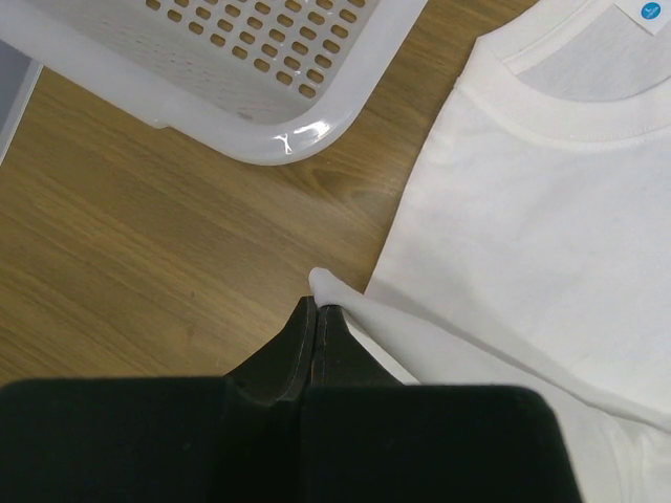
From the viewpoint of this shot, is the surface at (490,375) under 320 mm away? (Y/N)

Y

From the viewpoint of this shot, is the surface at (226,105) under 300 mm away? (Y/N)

Y

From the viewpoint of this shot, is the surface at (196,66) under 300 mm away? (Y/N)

Y

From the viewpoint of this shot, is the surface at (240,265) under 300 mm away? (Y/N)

Y

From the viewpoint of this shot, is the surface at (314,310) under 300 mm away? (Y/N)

Y

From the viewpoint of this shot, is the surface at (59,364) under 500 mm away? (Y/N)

Y

